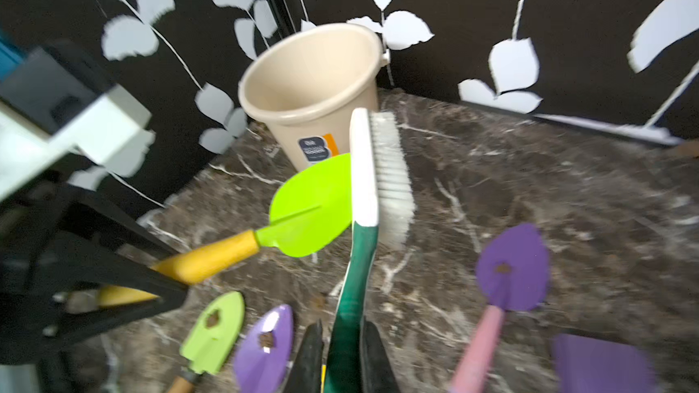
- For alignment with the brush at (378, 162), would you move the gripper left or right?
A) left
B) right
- B
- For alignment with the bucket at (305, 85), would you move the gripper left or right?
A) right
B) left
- B
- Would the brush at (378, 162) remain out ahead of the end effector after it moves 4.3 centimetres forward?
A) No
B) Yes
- B
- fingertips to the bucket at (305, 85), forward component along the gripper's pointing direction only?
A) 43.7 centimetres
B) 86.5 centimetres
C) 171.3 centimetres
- A
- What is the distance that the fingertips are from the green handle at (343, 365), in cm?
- 1.6 centimetres
